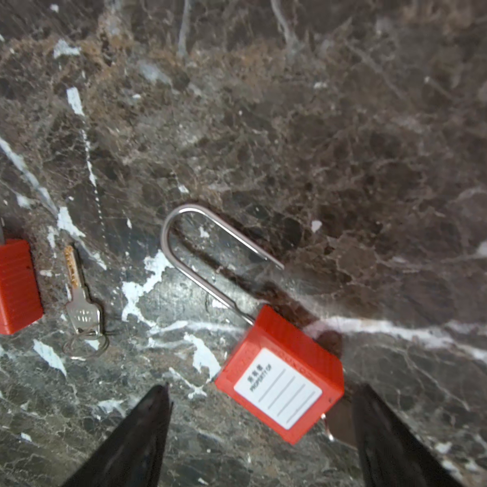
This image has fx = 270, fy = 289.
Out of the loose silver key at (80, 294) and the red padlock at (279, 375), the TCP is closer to the red padlock.
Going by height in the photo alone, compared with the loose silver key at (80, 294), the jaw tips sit lower.
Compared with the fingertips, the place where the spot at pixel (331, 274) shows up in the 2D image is higher.
